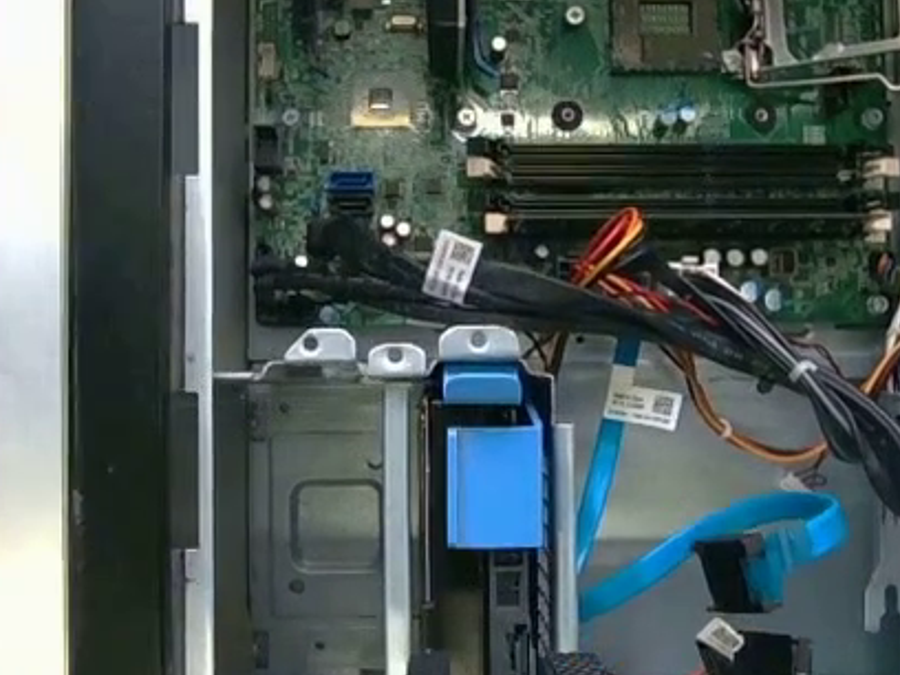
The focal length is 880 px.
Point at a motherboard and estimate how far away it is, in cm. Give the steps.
Position in the image: (504, 16)
Opposite edges: (252, 71), (861, 71)
Apparent span = 861 - 252 = 609 px
Actual span: about 22.9 cm
Distance = focal length * actual span / apparent span = 880 * 22.9 / 609 = 33.1 cm
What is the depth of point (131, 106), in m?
0.175
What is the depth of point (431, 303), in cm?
27.1
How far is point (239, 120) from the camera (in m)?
0.316
